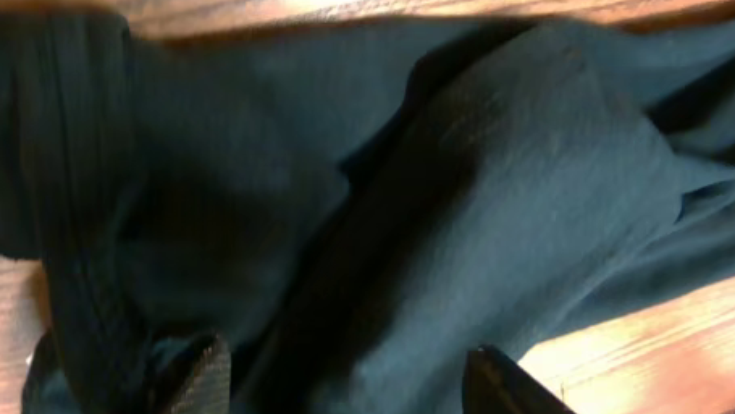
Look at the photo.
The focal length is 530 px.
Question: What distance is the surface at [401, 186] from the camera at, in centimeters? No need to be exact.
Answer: It's about 14 cm away.

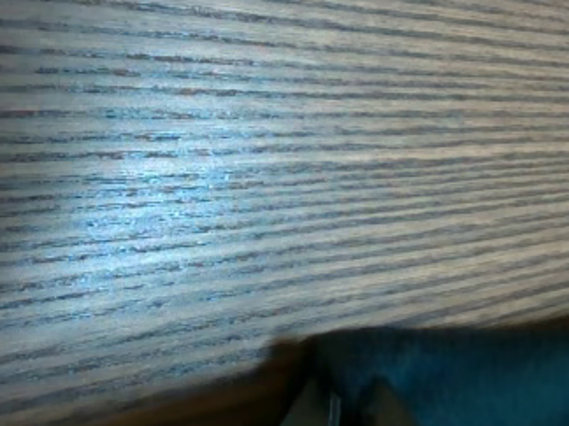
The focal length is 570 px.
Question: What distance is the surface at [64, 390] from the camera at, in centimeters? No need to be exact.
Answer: It's about 8 cm away.

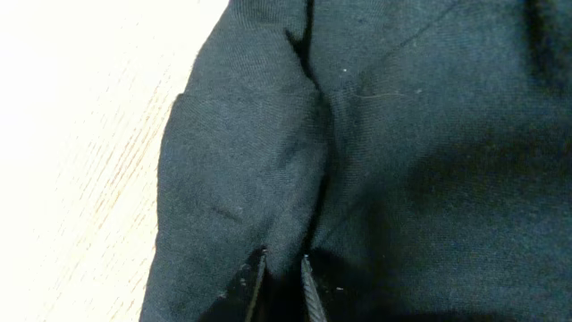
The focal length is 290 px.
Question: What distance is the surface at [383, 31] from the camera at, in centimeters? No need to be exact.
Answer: It's about 9 cm away.

